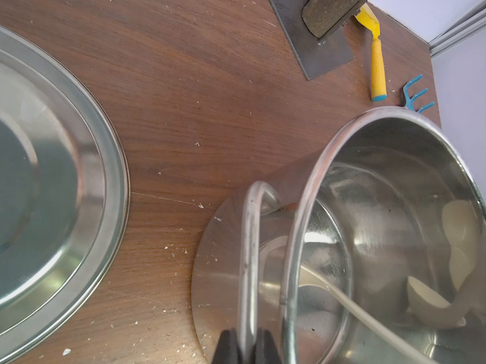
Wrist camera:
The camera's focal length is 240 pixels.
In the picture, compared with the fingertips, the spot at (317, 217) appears higher.
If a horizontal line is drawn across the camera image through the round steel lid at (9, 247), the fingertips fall below it.
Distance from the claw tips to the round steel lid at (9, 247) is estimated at 20 centimeters.
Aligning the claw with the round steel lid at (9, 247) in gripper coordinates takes 18 centimeters left and 3 centimeters down.
